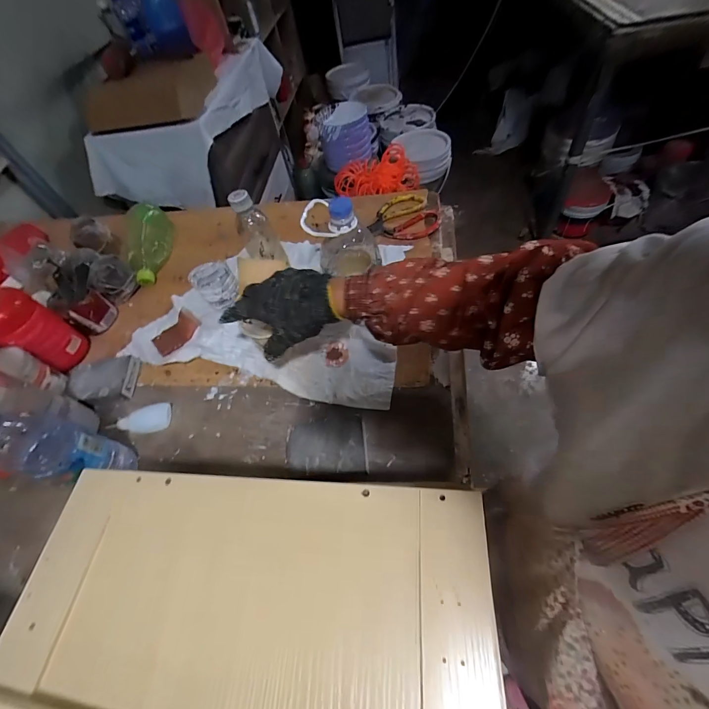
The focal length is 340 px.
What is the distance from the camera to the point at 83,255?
0.66 metres

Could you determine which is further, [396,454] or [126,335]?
[126,335]

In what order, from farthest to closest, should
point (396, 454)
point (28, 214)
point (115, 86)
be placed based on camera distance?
point (115, 86) > point (28, 214) > point (396, 454)

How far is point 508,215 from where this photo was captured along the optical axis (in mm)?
1613

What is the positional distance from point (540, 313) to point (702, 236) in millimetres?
100

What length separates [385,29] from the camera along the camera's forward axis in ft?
6.76

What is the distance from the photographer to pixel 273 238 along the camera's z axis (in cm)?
55.6

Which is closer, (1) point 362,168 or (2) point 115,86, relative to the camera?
(2) point 115,86

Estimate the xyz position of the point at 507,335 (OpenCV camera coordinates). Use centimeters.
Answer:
(13.6, -1.6, 30.6)

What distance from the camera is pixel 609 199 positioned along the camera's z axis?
1.47m

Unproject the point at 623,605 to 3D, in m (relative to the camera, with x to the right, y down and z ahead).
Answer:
(0.152, 0.142, 0.195)

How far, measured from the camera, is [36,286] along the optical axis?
629 mm

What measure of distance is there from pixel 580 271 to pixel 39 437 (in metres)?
0.53

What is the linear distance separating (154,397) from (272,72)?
165.5 centimetres

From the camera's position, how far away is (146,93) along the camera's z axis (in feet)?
3.27

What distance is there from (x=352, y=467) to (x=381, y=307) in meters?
0.19

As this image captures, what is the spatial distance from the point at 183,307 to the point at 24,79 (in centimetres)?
156.5

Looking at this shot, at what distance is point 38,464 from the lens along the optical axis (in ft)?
1.17

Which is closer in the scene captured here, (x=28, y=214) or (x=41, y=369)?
(x=41, y=369)

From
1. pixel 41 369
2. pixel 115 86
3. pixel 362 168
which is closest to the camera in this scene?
pixel 41 369

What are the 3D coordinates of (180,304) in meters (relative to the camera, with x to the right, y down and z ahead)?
(-0.314, -0.091, 0.623)

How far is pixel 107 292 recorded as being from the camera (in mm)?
632

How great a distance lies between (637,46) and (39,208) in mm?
1752
